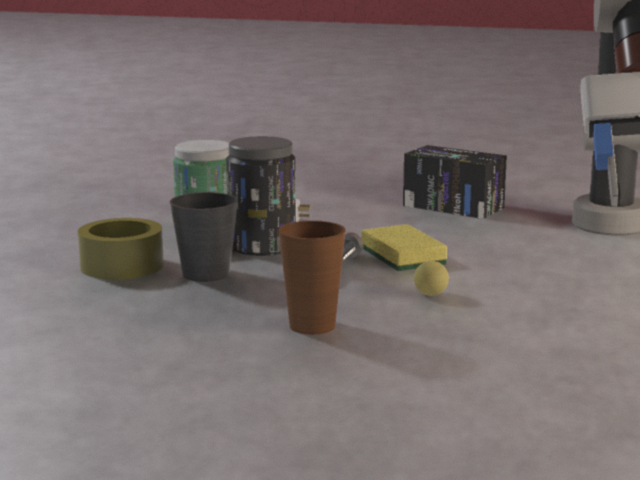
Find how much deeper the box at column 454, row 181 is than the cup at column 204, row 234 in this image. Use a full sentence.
From the viewpoint, the box at column 454, row 181 is farther than the cup at column 204, row 234 by approximately 1.0 ft.

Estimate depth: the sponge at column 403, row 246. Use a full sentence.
The distance between the lens and the sponge at column 403, row 246 is 4.6 ft.

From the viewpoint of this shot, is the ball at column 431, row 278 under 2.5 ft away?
Nope.

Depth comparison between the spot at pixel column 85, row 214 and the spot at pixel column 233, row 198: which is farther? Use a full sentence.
As for the spot at pixel column 85, row 214 and the spot at pixel column 233, row 198, the farther away is the spot at pixel column 85, row 214.

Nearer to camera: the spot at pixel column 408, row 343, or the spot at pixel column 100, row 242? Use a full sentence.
Comparing how far the spot at pixel column 408, row 343 and the spot at pixel column 100, row 242 are from the camera, the nearer is the spot at pixel column 408, row 343.

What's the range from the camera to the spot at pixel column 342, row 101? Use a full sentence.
The camera sees the spot at pixel column 342, row 101 at a depth of 8.3 ft.

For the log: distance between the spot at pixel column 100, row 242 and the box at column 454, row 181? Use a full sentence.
As the crow flies, the spot at pixel column 100, row 242 to the box at column 454, row 181 is 1.8 ft.

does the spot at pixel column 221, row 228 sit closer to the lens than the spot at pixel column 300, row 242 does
Nope.

